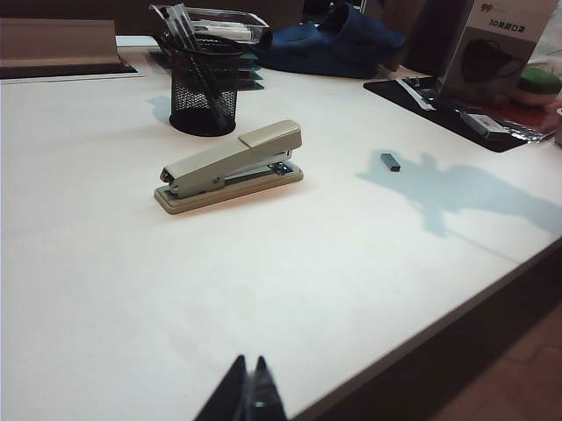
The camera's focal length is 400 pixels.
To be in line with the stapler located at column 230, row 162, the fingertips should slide 2 inches to the left.
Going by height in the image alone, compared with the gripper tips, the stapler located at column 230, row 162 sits higher.
